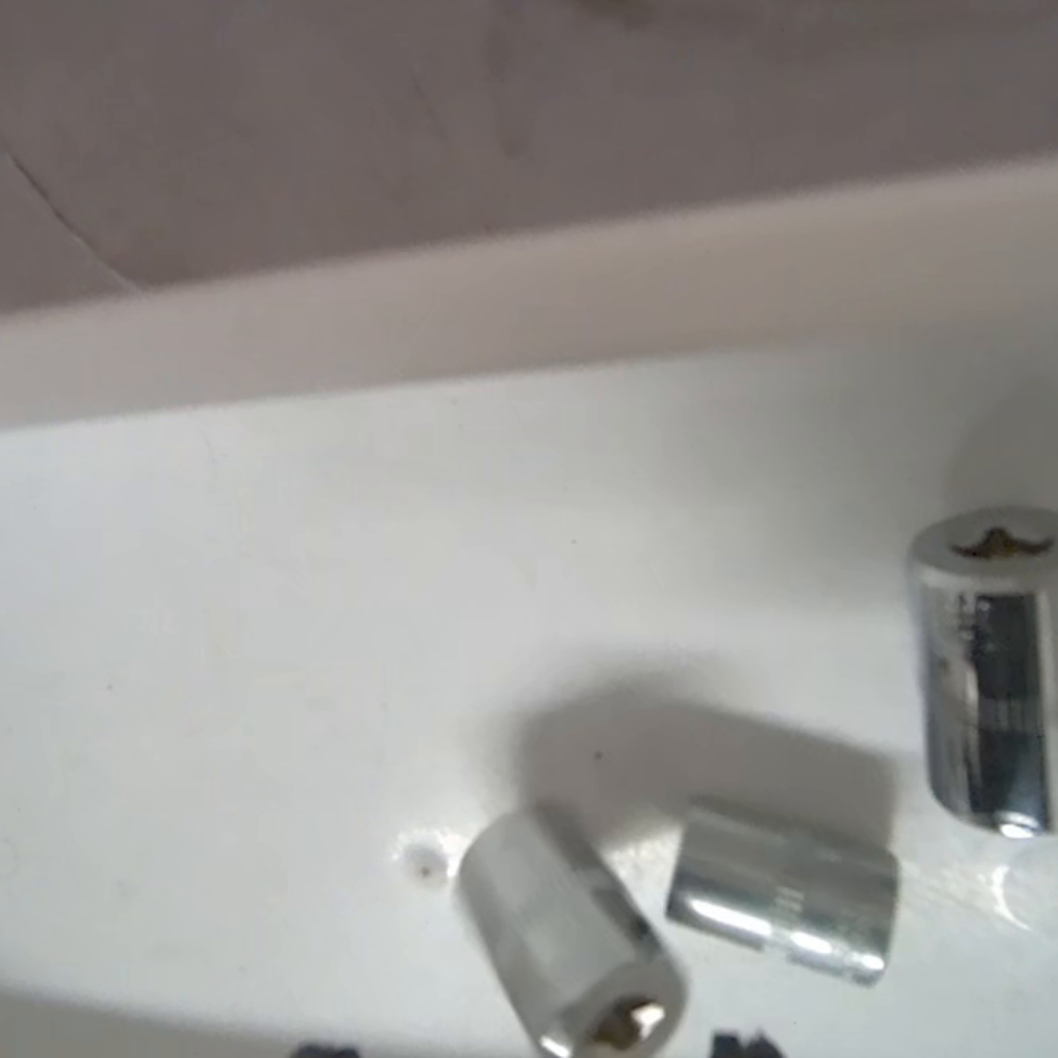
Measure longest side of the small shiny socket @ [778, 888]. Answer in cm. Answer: It's about 2.5 cm long.
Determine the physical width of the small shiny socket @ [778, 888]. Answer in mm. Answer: Around 15 mm, I'd say.
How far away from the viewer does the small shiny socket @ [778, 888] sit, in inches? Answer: Estimated at 5.0 in.
